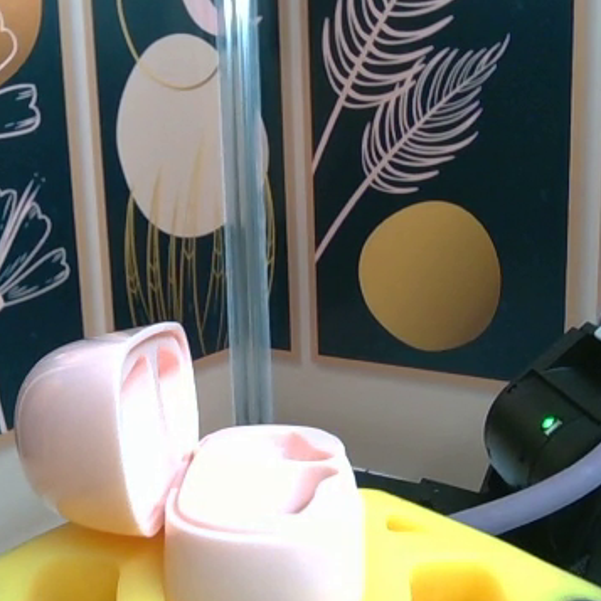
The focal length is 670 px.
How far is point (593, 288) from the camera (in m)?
0.692
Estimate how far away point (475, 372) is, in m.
0.778
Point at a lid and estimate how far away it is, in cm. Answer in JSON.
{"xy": [105, 421], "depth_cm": 7.0}
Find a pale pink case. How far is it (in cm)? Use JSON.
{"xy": [278, 590], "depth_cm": 6.1}
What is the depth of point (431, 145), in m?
0.767
